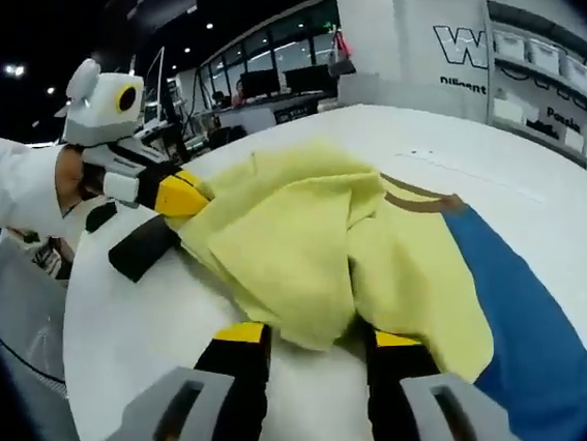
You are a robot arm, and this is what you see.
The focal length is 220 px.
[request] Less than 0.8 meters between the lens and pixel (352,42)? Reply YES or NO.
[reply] NO
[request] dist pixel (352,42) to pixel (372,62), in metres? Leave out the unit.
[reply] 0.35
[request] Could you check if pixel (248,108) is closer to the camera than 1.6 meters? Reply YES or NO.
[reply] NO
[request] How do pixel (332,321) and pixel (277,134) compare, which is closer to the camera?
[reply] pixel (332,321)
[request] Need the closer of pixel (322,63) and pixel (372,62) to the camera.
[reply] pixel (372,62)
